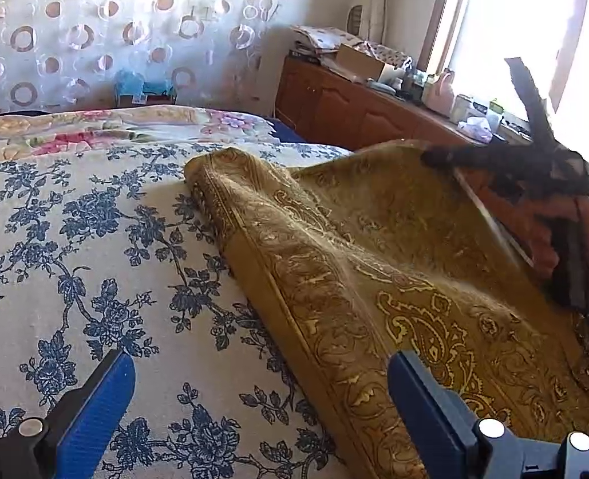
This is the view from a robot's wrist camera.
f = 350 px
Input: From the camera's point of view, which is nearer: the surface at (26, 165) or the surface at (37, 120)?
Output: surface at (26, 165)
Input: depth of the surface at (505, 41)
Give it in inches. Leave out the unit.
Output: 54.0
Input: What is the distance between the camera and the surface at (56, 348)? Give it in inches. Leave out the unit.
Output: 5.7
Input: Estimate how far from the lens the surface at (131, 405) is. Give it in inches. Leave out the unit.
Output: 5.3
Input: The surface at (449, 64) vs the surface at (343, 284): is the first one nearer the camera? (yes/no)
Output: no
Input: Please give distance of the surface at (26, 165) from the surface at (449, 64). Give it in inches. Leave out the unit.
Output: 80.1
